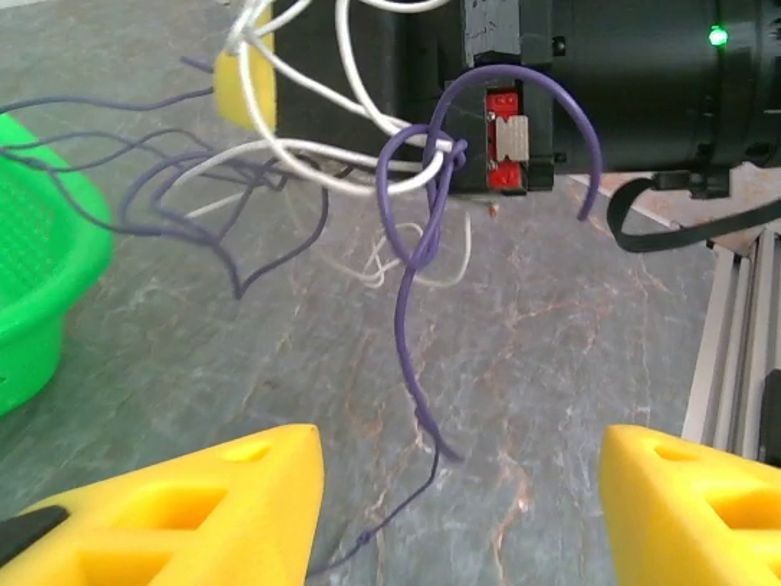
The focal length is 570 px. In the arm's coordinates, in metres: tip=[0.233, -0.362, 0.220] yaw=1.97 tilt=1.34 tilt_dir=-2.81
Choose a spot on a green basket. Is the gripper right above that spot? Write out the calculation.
Green basket: at (43, 287)
Going straight down, the gripper lands: below the image
Gap right in the image: about -0.140 m
Gap up in the image: about 0.108 m
Image right, in the arm's axes = (cos(yaw), sin(yaw)) = (cos(1.97), sin(1.97)) = (-0.389, 0.921)
Image up, in the arm's axes = (-sin(yaw), cos(yaw)) = (-0.921, -0.389)
Move = gap right * image right + gap up * image up = -0.140 * (-0.389, 0.921) + 0.108 * (-0.921, -0.389) = (-0.045, -0.171) m
Target = tip + move = (0.233, -0.362) + (-0.045, -0.171) = (0.188, -0.533) m
Distance to move = sqrt((-0.045)^2 + (-0.171)^2) = 0.177 m
Lined up (within 0.02 m)? 0.177 >= 0.02, so no
